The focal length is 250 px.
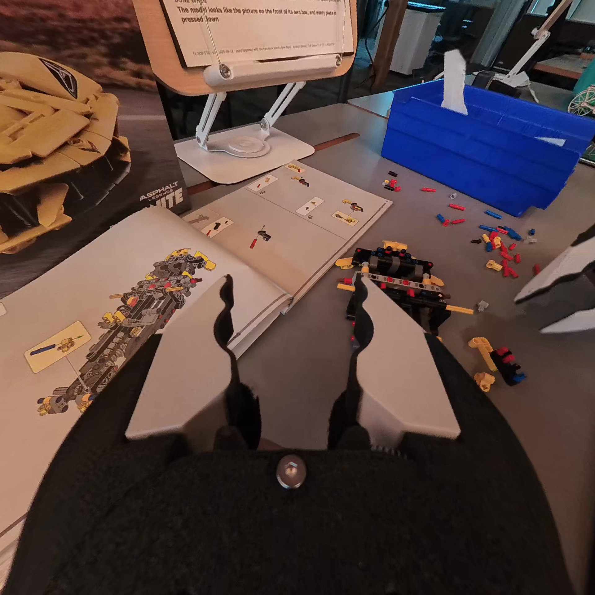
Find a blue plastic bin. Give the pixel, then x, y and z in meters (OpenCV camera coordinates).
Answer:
(482, 151), at (0.282, -0.222, 0.380)

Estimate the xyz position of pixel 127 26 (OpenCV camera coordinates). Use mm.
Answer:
(-137, -218, 201)

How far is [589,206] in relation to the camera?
1.469 feet

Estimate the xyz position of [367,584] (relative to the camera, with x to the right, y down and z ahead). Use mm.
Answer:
(10, 43, 37)

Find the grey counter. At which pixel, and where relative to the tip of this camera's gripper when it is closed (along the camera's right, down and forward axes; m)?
(299, 354), offset (0.002, 0.065, 0.070)

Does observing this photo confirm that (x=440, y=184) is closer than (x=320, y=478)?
No

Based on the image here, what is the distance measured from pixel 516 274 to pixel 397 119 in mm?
325

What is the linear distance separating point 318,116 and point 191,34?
0.426 metres

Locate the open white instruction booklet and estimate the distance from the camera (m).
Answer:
(199, 283), 0.238 m

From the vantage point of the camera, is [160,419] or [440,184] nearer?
[160,419]

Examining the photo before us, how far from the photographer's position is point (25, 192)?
7.97 inches

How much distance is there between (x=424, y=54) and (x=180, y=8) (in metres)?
5.704

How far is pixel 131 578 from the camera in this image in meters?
0.038

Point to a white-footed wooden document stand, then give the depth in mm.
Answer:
(244, 64), 280 mm

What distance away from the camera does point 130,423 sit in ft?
0.202

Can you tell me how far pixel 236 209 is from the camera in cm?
33.9

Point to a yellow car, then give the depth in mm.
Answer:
(64, 135), 203 mm

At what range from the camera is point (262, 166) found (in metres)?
0.423

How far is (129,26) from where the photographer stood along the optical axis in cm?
20.2

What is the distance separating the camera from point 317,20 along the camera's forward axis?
336mm

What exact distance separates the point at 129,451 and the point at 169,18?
363 millimetres
